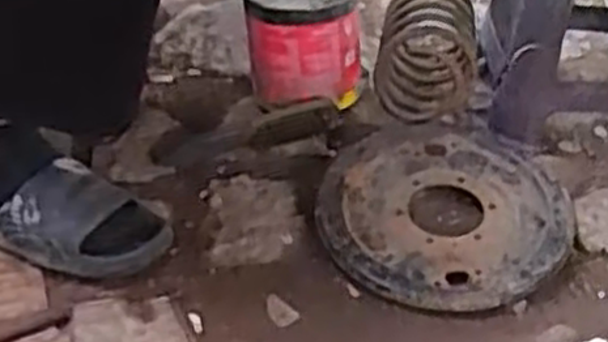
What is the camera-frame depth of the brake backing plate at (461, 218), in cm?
120.1
